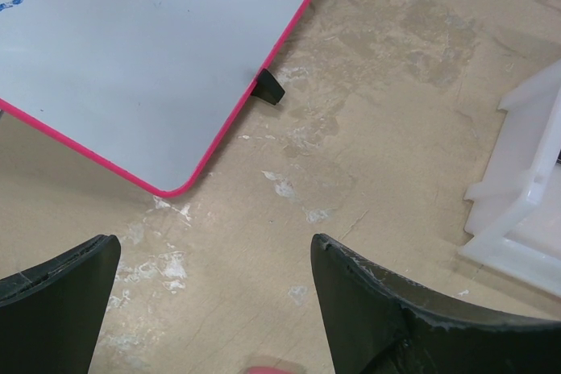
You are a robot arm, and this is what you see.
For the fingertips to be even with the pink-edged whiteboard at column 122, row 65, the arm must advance 14.6 cm.
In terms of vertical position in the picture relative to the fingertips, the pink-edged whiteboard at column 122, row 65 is further up.
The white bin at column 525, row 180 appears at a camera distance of 22.7 cm.
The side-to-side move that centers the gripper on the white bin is 20.3 cm right.
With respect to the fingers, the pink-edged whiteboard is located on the left.
